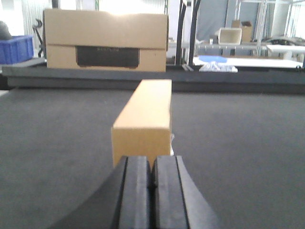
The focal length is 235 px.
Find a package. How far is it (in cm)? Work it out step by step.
Pixel: (142, 121)
Edges: (113, 123), (170, 123)
Span in the image = 170 − 113 = 57 px
Actual span ≈ 5.5 cm
Depth = focal length × actual span / span in the image = 235 × 5.5 / 57 = 22.7 cm
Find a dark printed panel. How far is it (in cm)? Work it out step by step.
Pixel: (107, 56)
Edges: (76, 55), (139, 58)
Span in the image = √((139 − 76)² + (58 − 55)²) = 63 px
Actual span ≈ 24.5 cm
Depth = focal length × actual span / span in the image = 235 × 24.5 / 63 = 91.4 cm
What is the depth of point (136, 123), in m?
0.22
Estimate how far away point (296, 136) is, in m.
0.58
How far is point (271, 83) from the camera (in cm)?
95.4
